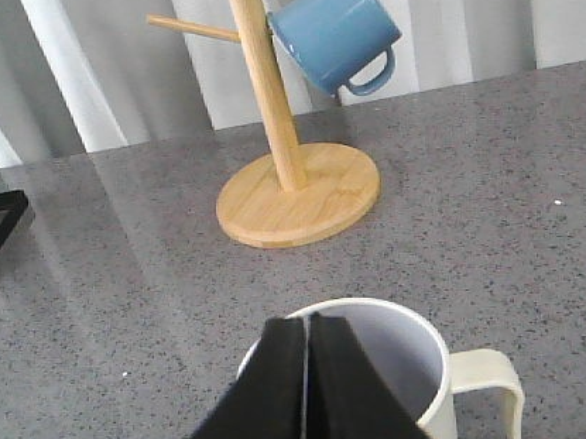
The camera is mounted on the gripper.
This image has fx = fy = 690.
What is the distance between the camera and the point at (379, 318) (cm)? No need to be exact.

That's 30 centimetres.

Camera-to-point at (561, 48) range (cm)? No need to be exact.

Around 63 centimetres.

Find out if the point at (318, 78) is farther than 70 centimetres from the camera
Yes or no?

No.

i need the depth for the point at (117, 295)
(in cm) No need to be exact.

50 centimetres, roughly.

From where this photo was taken, how far away is the point at (287, 353) (cm)? No need to be exact.

Maybe 10 centimetres.

What's the depth of the point at (229, 16) in this frame (cm)? No need to be exact.

About 61 centimetres.

